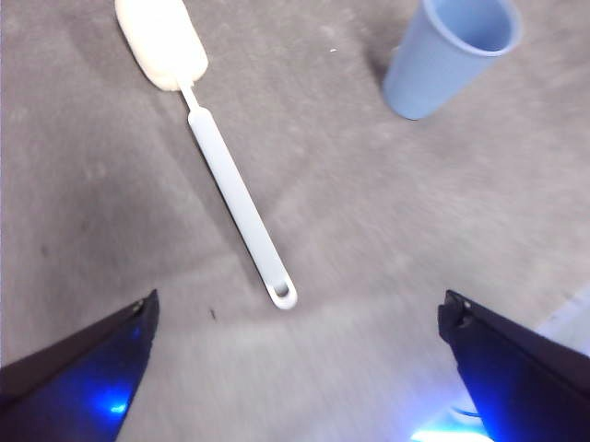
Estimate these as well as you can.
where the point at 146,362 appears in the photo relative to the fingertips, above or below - Below.
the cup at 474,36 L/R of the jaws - Right.
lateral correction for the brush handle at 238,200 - Left.
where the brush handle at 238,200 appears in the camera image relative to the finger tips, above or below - Above.
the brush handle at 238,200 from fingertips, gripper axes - Left by 48 mm, down by 24 mm and forward by 189 mm.
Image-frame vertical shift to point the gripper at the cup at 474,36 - Up.
